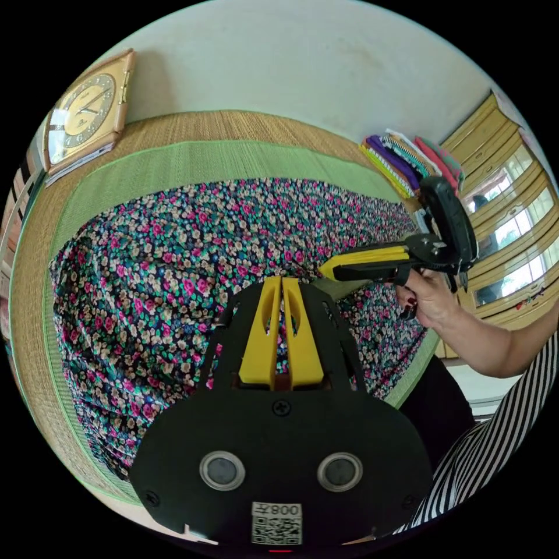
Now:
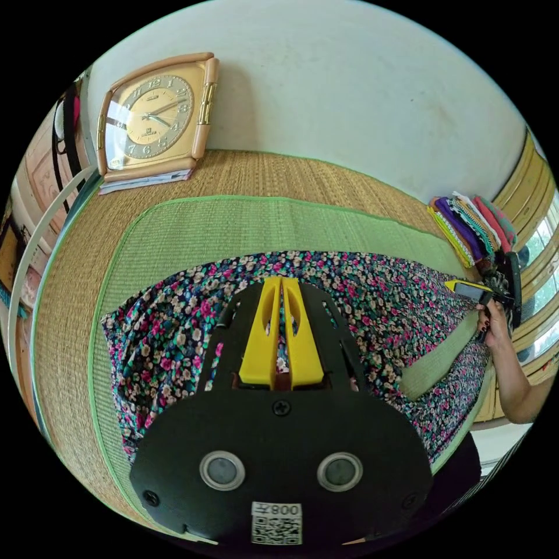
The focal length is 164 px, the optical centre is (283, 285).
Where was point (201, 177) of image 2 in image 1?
[122, 144]
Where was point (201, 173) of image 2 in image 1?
[122, 142]
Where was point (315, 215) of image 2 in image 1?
[215, 149]
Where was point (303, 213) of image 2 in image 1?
[203, 150]
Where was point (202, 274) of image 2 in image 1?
[114, 213]
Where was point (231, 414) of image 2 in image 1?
on the gripper
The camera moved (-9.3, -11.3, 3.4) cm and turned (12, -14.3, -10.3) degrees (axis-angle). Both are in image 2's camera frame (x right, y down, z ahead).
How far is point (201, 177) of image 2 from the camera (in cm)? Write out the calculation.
Match in image 1: (122, 144)
Lens distortion: too large to triangulate
Depth by eye ≈ 33.6 cm
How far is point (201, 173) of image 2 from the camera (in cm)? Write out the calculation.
Match in image 1: (122, 142)
Lens distortion: too large to triangulate
Depth by eye ≈ 34.3 cm
